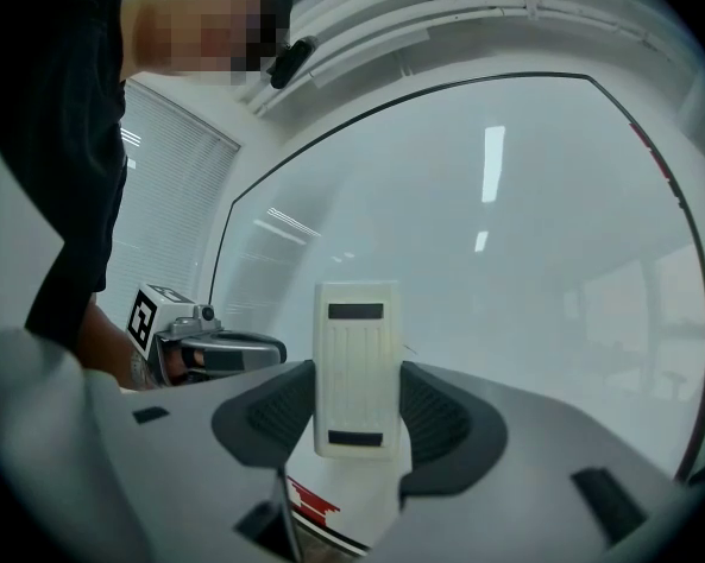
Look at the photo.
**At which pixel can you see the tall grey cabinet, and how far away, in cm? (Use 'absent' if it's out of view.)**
absent

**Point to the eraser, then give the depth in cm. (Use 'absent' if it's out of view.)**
column 357, row 369, 9.8 centimeters

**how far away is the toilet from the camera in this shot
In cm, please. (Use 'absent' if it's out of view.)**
absent

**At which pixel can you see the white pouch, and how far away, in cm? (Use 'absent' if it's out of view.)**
absent

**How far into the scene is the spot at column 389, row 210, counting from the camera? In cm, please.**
25.2 centimeters.

